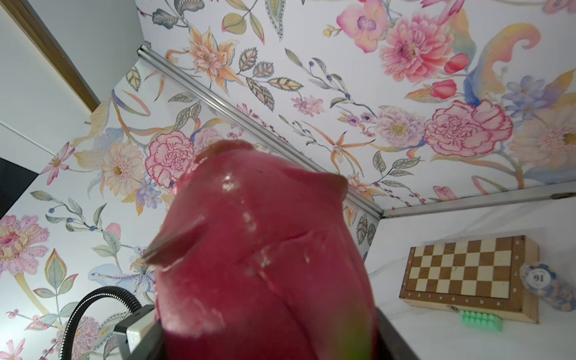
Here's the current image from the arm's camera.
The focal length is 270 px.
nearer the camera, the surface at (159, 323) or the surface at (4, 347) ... The surface at (159, 323)
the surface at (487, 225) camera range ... 0.562m
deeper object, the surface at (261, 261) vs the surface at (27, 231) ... The surface at (27, 231)
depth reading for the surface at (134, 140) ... 0.739m
